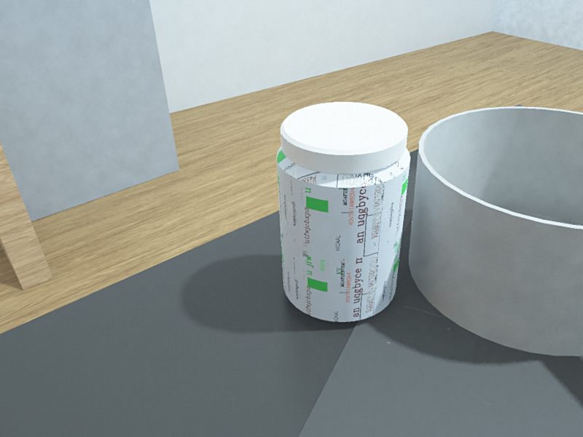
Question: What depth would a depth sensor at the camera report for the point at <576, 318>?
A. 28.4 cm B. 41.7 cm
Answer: A

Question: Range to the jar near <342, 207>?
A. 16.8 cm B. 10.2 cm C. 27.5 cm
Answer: C

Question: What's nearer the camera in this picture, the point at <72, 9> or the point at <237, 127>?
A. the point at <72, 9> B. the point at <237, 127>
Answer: A

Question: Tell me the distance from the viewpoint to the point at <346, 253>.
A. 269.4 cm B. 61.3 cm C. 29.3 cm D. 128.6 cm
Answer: C

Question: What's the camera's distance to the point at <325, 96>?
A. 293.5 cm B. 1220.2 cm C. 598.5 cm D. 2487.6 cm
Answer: A

